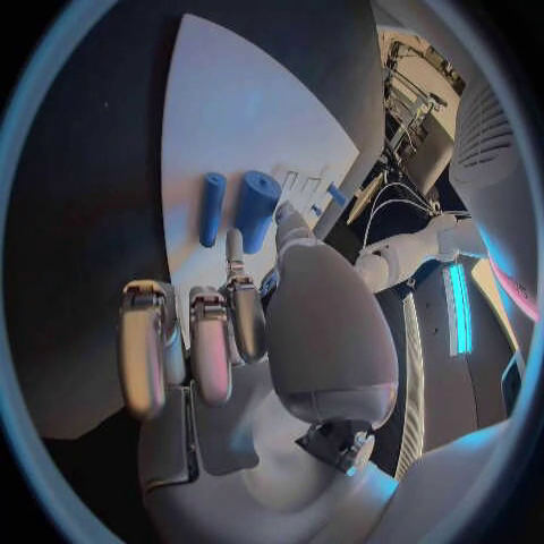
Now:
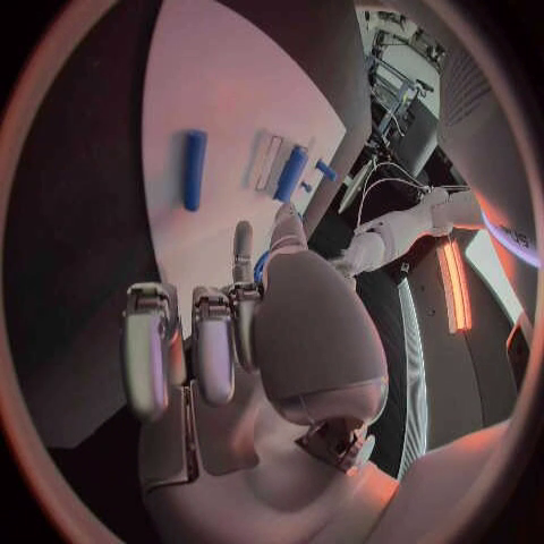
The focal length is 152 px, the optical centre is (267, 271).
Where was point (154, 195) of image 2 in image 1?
[173, 231]
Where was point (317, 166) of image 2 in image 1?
[328, 189]
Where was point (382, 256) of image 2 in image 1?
[386, 279]
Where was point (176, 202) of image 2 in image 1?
[193, 235]
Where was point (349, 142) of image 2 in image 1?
[361, 163]
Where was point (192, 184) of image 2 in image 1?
[210, 225]
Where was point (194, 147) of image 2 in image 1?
[213, 194]
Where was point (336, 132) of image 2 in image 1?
[348, 156]
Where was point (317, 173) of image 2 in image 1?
[328, 196]
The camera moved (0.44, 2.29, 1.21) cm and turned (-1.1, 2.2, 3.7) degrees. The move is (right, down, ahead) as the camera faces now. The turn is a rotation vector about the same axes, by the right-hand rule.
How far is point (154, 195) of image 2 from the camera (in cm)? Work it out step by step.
Match in image 1: (173, 231)
Lens distortion: too large to triangulate
Depth by eye ≈ 8.7 cm
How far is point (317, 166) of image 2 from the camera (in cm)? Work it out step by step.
Match in image 1: (328, 189)
Lens distortion: too large to triangulate
Depth by eye ≈ 25.4 cm
